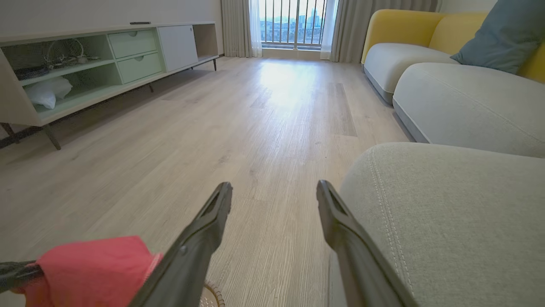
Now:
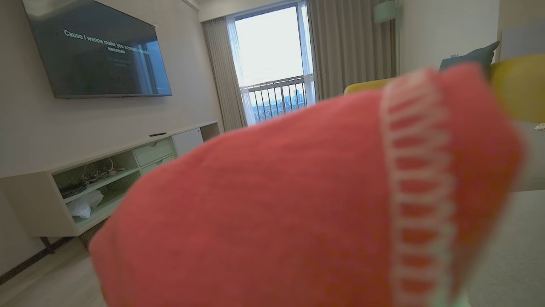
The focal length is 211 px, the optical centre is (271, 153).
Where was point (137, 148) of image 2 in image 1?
[112, 33]
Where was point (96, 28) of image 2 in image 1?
out of view
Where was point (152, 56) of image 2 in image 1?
out of view
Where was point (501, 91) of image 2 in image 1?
out of view
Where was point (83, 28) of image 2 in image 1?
out of view
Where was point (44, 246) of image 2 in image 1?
[7, 134]
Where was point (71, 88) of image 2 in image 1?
out of view
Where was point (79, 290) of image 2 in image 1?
[44, 182]
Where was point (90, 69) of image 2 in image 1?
out of view
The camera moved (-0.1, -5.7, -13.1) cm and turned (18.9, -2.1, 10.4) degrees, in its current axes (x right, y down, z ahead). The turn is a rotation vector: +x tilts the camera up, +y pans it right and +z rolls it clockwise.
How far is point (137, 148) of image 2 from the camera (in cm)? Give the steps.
Match in image 1: (112, 33)
Lens distortion: too large to triangulate
Estimated depth ≈ 145.9 cm
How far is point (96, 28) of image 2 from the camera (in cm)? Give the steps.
Match in image 1: out of view, so can't triangulate
Estimated depth ≈ 144.0 cm
